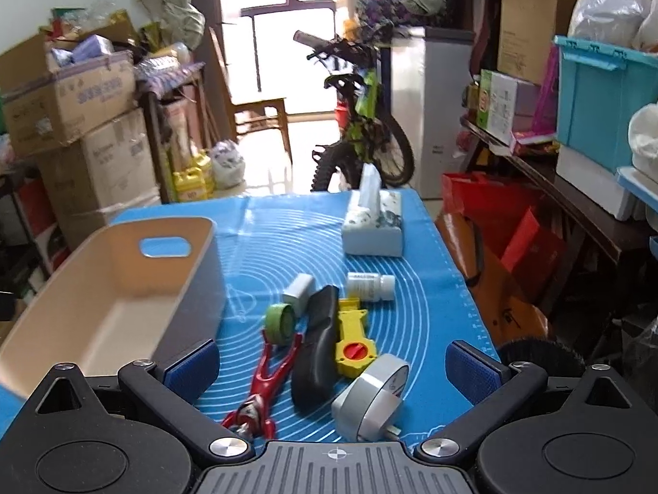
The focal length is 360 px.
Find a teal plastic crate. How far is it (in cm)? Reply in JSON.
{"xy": [606, 82], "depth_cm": 51.9}
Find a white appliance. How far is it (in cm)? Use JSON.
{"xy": [430, 58], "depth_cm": 133.2}
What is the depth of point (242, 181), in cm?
201.2
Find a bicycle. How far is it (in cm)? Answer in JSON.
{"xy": [374, 138], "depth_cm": 122.0}
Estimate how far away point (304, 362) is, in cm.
34.9
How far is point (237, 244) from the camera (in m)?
0.605
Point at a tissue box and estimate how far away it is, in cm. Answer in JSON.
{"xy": [363, 236], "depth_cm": 54.0}
